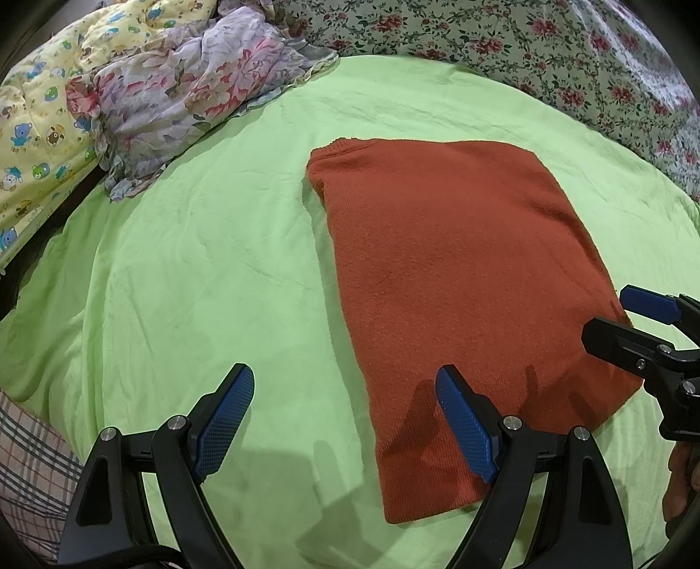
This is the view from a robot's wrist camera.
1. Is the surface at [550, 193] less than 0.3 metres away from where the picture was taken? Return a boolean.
True
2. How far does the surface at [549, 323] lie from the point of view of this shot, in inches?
5
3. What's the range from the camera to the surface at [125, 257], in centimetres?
24
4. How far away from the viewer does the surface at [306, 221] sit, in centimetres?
23
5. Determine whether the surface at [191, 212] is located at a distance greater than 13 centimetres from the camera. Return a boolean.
True
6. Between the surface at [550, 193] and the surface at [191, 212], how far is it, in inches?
14
